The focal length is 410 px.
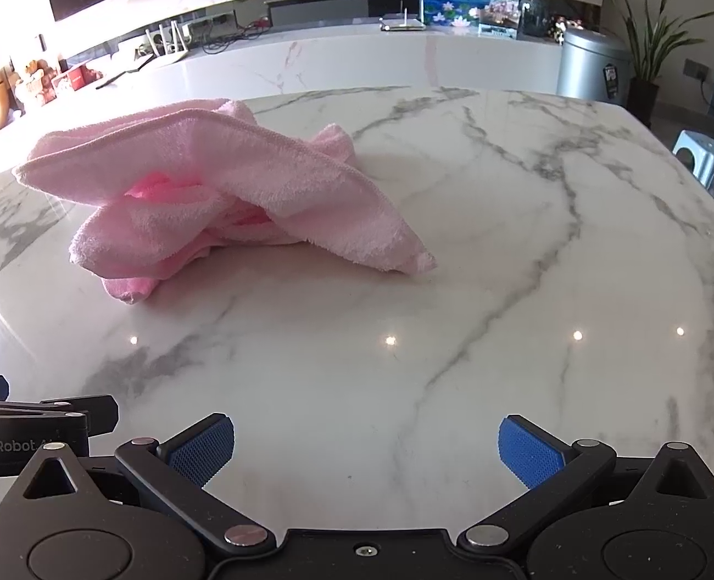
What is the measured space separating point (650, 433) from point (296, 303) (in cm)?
20.1

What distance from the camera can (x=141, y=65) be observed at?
130.0cm

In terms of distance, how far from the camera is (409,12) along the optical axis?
136.8 centimetres

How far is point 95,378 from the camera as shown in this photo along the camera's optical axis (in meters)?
0.21

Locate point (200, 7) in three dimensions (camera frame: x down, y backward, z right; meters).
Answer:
(-1.145, -1.258, -0.632)

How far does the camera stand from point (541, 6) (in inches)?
45.67

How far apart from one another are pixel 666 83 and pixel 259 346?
2152 mm

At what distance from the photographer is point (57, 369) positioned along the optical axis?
0.23 meters

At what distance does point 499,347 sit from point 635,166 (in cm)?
31.0

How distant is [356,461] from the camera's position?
0.521 feet

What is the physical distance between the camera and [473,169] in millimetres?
328

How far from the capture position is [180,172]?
0.21 m

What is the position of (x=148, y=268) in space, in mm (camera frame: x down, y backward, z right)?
(-15, -231, -130)

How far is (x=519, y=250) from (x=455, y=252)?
0.143 ft

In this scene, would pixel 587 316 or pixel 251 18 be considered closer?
pixel 587 316

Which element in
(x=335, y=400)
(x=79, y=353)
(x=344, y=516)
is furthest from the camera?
(x=79, y=353)

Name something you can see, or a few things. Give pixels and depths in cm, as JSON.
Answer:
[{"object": "grey bin", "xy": [590, 67], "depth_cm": 98.4}, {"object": "long marble counter", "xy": [371, 59], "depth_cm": 126.3}, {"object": "table", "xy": [535, 279], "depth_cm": 22.9}, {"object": "blue stool", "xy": [703, 161], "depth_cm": 95.0}, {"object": "towel", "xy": [217, 196], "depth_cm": 23.0}]

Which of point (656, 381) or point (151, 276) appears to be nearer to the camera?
point (656, 381)
